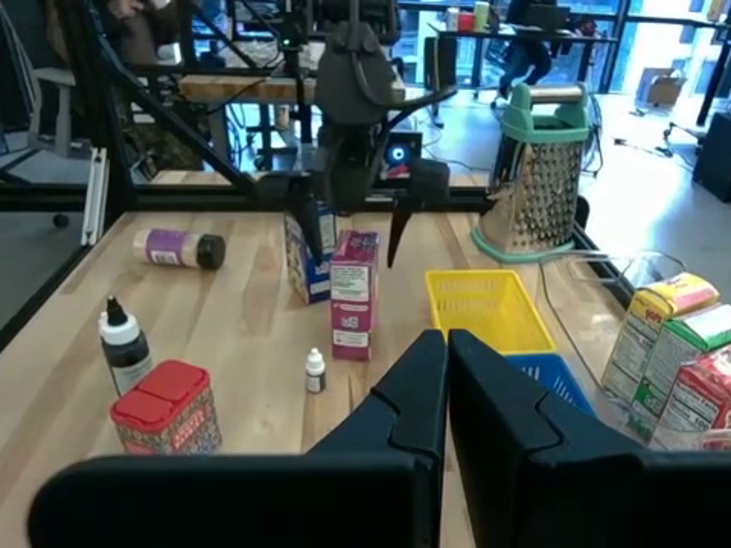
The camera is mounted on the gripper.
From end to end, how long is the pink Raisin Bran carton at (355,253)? 0.134 m
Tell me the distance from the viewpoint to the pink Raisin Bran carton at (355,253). 0.483 m
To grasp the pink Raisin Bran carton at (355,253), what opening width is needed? 0.044 m
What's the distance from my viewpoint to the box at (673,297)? 0.388 m
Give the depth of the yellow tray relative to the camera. 0.604 m
